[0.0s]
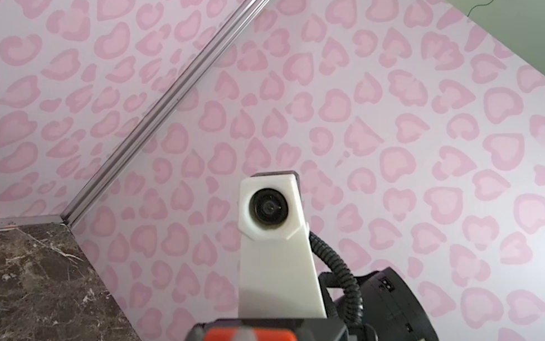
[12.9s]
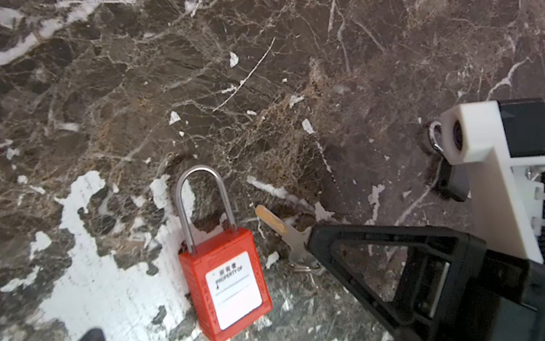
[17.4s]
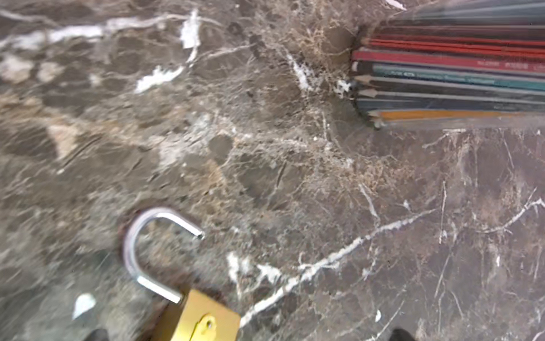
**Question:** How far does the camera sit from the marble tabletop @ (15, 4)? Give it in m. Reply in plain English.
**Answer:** The distance from the camera to the marble tabletop @ (15, 4) is 0.152 m.

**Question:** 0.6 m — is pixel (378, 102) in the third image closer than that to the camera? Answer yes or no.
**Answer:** yes

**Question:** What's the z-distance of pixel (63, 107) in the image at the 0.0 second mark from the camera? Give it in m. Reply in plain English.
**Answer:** The camera is separated from pixel (63, 107) in the image at the 0.0 second mark by 0.648 m.

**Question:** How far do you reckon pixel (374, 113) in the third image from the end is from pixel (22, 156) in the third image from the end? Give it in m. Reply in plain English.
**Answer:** Pixel (374, 113) in the third image from the end and pixel (22, 156) in the third image from the end sit about 0.697 m from each other.

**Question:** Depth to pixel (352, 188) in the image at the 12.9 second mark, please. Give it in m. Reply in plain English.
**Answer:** The camera is separated from pixel (352, 188) in the image at the 12.9 second mark by 0.283 m.

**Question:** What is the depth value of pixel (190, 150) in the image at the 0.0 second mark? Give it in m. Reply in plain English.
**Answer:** The image puts pixel (190, 150) in the image at the 0.0 second mark at a depth of 0.879 m.

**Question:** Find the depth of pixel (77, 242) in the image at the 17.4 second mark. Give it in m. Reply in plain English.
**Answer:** The camera sees pixel (77, 242) in the image at the 17.4 second mark at a depth of 0.175 m.

